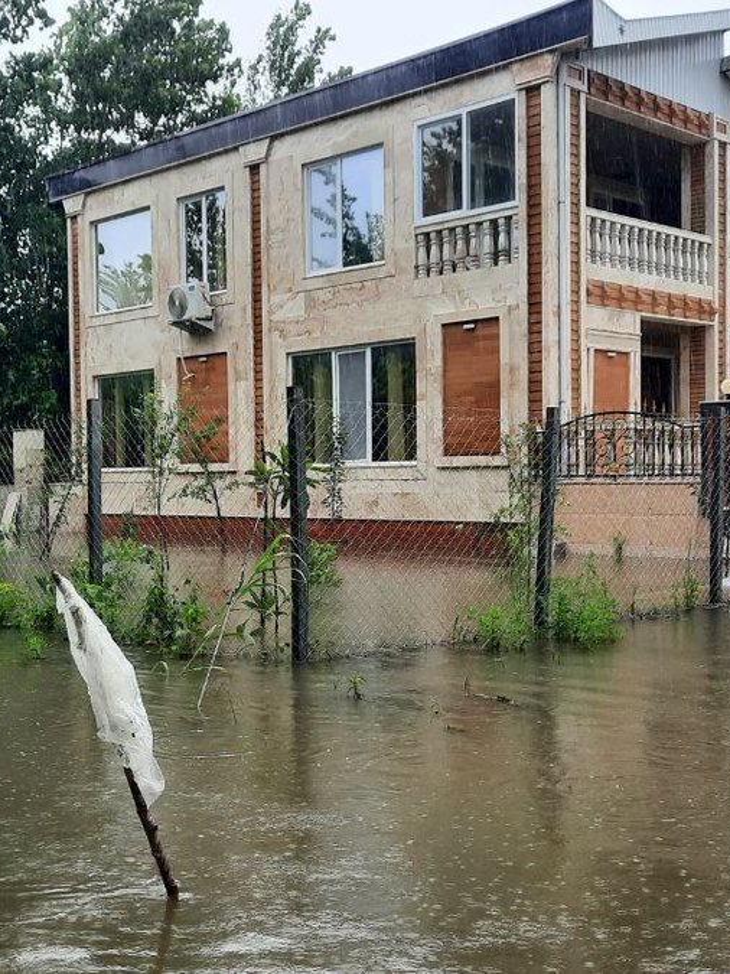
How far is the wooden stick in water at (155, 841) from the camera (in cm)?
358.2
